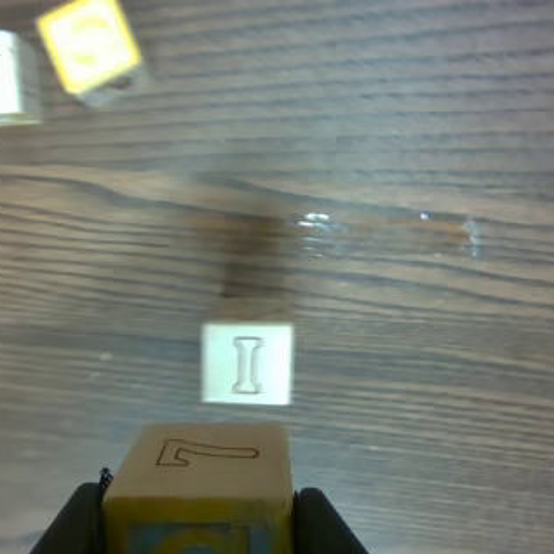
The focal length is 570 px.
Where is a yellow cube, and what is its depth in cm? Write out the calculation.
Position in the image: (82, 28)
Edge pixels: (54, 67), (131, 34)
Size in the image = √((131 − 54)² + (67 − 34)²) = 84 px
Actual size ≈ 3.2 cm
Distance from the camera = focal length × actual size ÷ size in the image = 570 × 3.2 ÷ 84 = 21.7 cm
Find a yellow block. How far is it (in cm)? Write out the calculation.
Position in the image: (199, 497)
Edge pixels: (105, 526), (290, 526)
Size in the image = 290 − 105 = 185 px
Actual size ≈ 2.6 cm
Distance from the camera = focal length × actual size ÷ size in the image = 570 × 2.6 ÷ 185 = 8.0 cm
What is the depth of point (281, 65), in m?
0.235
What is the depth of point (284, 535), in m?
0.078
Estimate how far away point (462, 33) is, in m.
0.227
